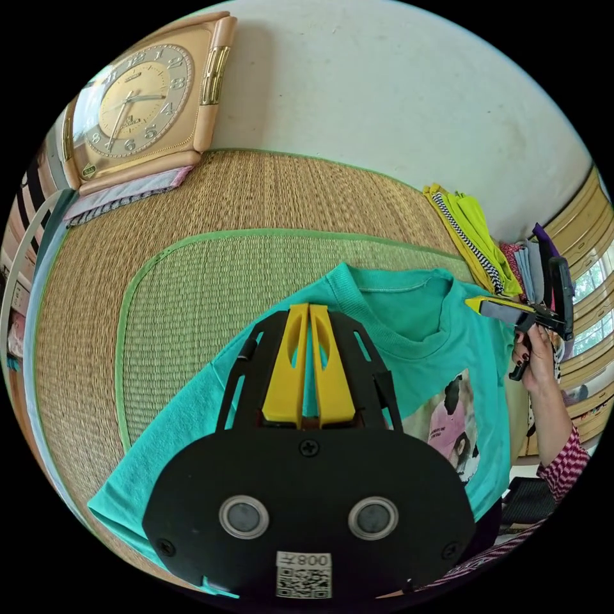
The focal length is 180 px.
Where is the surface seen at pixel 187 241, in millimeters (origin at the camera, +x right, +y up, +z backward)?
(-151, 89, -182)

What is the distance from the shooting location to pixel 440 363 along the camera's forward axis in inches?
8.08

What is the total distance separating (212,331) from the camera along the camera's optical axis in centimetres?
15.9

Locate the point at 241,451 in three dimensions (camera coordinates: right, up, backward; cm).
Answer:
(-2.2, -4.3, -4.5)

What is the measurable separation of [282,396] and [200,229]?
0.23m

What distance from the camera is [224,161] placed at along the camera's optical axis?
24.9 cm

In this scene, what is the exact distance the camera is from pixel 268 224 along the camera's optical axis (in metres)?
0.22

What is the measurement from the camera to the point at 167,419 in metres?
0.12

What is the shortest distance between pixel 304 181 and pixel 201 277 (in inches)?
9.65

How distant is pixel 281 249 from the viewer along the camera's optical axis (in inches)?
8.22

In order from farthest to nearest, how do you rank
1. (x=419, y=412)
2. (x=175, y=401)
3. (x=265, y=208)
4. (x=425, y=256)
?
(x=425, y=256), (x=265, y=208), (x=419, y=412), (x=175, y=401)

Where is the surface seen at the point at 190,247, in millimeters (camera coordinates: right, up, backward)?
(-144, 80, -181)

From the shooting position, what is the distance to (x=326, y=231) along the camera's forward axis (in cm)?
23.8

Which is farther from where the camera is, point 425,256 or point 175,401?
point 425,256

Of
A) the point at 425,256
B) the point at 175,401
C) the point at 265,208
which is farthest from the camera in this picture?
the point at 425,256

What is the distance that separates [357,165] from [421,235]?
232 mm

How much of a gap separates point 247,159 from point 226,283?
0.29m

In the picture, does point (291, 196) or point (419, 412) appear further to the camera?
point (291, 196)

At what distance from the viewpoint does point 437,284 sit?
259 millimetres

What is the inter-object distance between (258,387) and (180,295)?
155 mm

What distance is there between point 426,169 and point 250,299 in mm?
562

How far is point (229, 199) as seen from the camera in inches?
8.62

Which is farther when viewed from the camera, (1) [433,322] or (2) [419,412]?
(1) [433,322]
